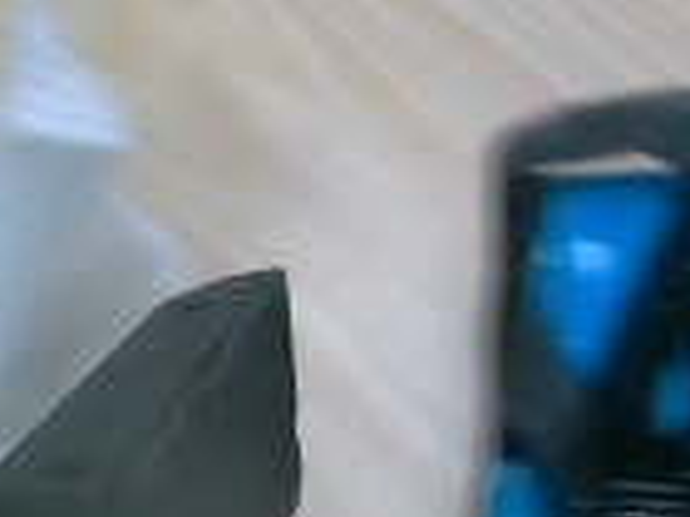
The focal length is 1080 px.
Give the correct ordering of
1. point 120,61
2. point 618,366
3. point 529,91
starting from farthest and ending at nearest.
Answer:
point 120,61 > point 529,91 > point 618,366

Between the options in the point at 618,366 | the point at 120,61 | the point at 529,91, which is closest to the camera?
the point at 618,366

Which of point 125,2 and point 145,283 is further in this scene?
point 125,2

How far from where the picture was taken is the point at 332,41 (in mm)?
216

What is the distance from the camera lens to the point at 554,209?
0.14 metres

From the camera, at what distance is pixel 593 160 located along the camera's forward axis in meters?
0.14

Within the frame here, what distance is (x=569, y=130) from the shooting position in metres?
0.14

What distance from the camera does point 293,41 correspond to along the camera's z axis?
219 mm

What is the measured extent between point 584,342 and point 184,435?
0.07 meters

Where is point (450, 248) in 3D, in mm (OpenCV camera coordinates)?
(18, -2, 180)

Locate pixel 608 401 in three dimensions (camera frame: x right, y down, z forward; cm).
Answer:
(3.2, 1.7, 12.6)

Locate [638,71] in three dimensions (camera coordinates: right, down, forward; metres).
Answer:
(0.055, -0.035, 0.195)

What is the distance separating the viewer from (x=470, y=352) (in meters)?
0.17

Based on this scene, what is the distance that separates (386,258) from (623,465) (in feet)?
0.23

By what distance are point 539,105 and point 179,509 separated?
0.13 m

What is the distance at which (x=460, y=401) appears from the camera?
0.16 meters

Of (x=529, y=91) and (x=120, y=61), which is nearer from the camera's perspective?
(x=529, y=91)

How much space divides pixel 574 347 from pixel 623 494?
2.1cm

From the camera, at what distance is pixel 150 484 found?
2.86 inches

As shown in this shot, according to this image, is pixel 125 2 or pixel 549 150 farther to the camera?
pixel 125 2

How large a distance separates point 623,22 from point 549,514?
11.6 centimetres

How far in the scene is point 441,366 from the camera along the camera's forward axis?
16.6 centimetres

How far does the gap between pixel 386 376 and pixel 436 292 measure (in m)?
0.02
